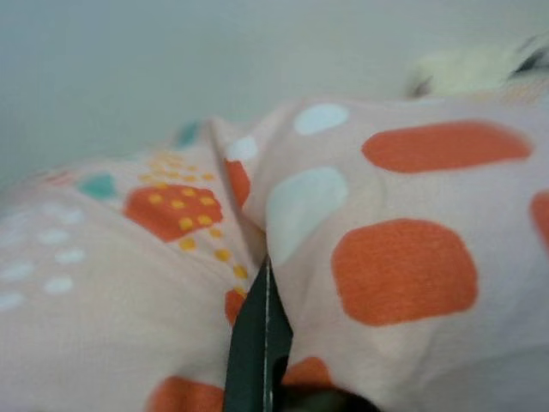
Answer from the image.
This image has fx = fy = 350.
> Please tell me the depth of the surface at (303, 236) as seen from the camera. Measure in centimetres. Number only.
7.4
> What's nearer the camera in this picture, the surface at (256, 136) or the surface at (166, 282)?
surface at (166, 282)
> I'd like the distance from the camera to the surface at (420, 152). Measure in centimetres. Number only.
7.2
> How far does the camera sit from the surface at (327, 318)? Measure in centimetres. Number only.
6.2
